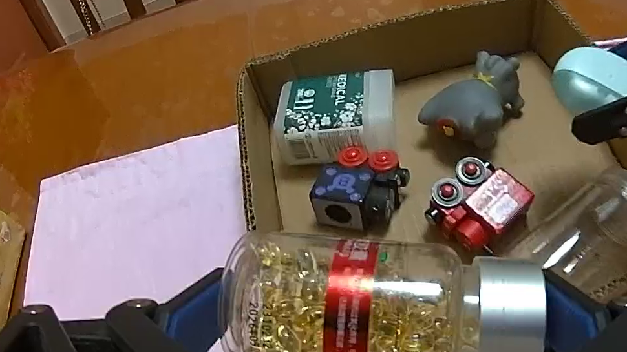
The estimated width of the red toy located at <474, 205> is 5.3 cm.
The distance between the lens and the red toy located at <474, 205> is 27.5 cm.
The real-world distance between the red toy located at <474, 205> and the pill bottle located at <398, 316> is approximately 16.6 cm.
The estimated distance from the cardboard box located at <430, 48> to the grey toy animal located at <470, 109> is 9.1 cm.
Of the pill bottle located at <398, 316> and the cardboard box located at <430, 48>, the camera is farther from the cardboard box.
